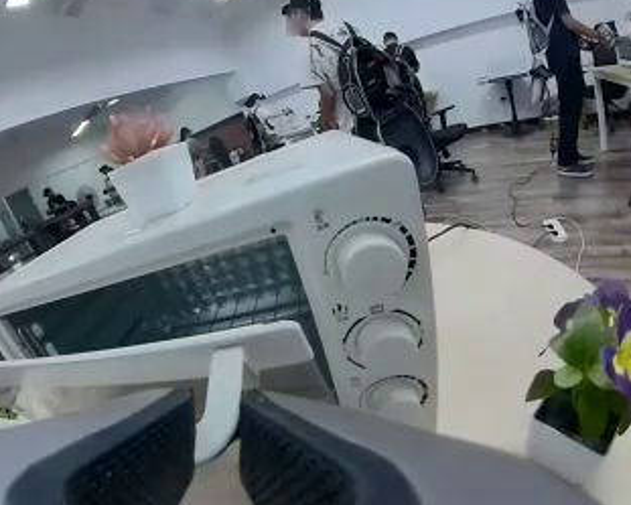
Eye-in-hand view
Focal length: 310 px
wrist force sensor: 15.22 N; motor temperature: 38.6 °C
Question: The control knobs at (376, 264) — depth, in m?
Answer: Close to 0.17 m.

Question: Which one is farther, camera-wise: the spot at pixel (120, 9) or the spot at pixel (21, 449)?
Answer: The spot at pixel (120, 9) lies farther out.

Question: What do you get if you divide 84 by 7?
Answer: Dividing 84 by 7 gives 12.

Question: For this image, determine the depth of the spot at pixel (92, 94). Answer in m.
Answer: About 2.75 m.

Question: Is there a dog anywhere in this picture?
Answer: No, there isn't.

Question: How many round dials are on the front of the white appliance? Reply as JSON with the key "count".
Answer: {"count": 3}

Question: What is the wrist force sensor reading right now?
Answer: 15.22 N

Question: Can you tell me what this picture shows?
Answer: A gripper with dark ribbed pads is at the handle of a white toaster oven on a pale table with potted flowers nearby, while people stand and work in the room behind.

